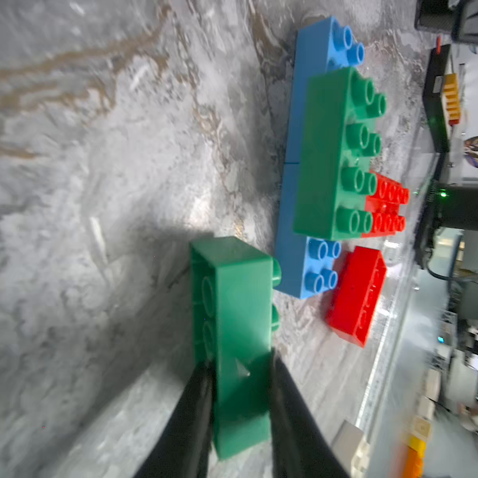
- In this image, is the green brick near 238,298 less than 0.69 in from the tips of the fingers?
- nope
